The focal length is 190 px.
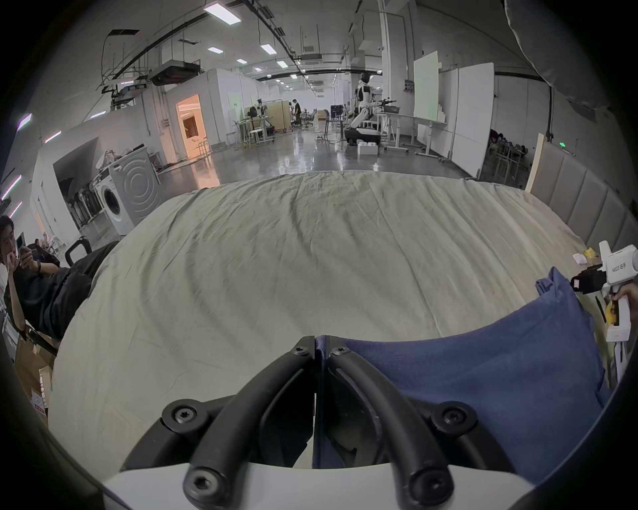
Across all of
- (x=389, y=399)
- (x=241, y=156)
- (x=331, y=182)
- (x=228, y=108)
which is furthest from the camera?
(x=228, y=108)

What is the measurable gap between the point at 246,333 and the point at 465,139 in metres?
3.370

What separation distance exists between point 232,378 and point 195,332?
0.090 meters

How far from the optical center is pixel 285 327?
8.71 inches

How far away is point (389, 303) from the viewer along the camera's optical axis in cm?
23.6

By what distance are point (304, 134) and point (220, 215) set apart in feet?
19.066

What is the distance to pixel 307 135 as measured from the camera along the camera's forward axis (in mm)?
4755

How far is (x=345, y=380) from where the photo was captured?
72mm

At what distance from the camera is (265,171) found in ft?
8.594

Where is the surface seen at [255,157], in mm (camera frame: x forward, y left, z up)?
(3406, 1301, 2008)

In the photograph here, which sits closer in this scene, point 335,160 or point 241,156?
point 335,160

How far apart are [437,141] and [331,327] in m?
4.112

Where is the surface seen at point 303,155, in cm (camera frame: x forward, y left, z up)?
(308.5, 27.6, 179.3)

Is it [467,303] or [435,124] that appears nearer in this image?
[467,303]

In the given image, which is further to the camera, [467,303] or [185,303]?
[185,303]

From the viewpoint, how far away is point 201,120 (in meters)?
4.522

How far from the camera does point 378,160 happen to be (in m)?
2.515

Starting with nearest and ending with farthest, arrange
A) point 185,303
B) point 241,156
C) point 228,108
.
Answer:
point 185,303, point 241,156, point 228,108

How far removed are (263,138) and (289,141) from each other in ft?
2.590

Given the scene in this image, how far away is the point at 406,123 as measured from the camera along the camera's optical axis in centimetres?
381.1

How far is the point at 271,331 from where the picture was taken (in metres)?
0.217

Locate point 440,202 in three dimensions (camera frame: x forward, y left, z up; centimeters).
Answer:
(44.8, -33.9, 14.9)

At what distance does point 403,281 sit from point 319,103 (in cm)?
739.6
